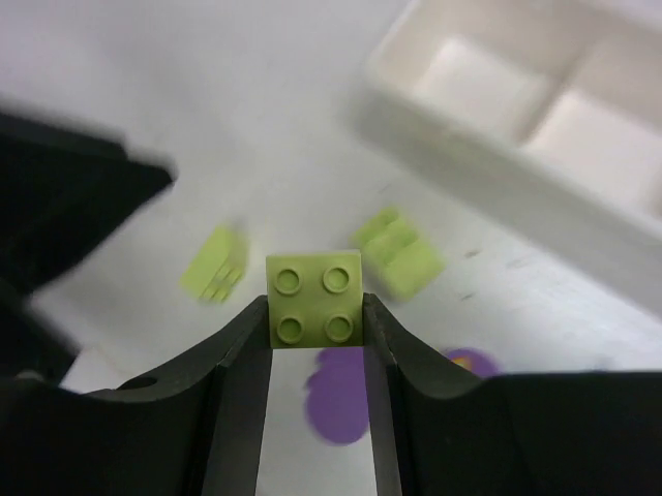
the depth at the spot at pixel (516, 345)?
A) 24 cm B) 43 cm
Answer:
A
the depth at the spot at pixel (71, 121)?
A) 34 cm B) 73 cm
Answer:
A
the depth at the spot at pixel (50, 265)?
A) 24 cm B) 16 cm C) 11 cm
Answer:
B
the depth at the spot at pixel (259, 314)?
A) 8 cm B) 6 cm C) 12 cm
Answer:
C
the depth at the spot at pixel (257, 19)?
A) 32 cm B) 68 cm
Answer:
A
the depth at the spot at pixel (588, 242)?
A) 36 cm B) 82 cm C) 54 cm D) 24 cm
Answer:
D
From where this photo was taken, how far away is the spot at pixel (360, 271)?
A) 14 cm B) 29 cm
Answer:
A
